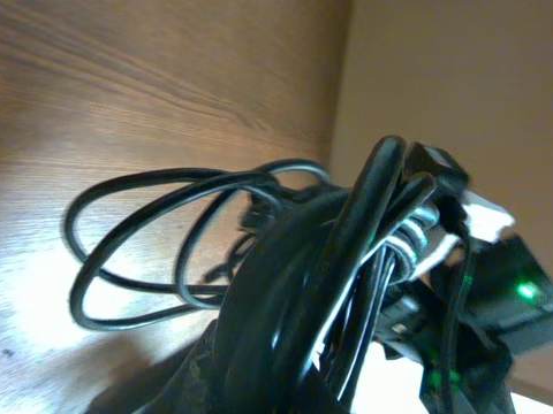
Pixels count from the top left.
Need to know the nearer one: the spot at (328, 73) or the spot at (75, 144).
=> The spot at (75, 144).
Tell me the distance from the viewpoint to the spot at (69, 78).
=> 281 mm.
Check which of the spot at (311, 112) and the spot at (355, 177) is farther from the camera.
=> The spot at (355, 177).
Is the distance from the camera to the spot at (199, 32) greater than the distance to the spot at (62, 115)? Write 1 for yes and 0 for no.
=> 1
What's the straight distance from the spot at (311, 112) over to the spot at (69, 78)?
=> 531 mm.
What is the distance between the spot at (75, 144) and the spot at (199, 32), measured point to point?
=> 198 mm.
